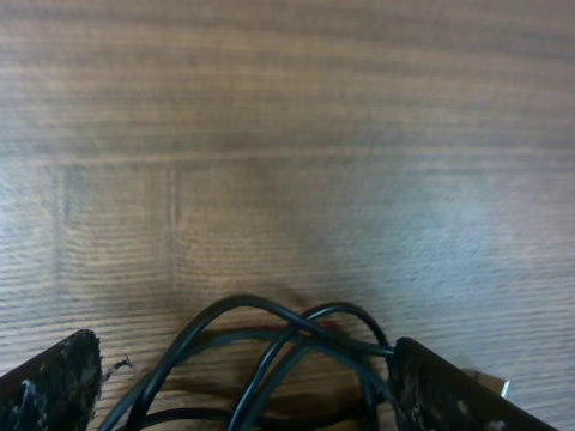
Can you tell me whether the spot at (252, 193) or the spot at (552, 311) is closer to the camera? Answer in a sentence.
The spot at (252, 193) is nearer.

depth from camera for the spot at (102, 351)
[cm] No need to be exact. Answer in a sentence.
That's 13cm.

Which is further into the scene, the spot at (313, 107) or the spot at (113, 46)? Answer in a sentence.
It's the spot at (313, 107).

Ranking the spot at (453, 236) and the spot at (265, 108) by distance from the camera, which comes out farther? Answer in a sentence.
The spot at (453, 236) is the more distant one.

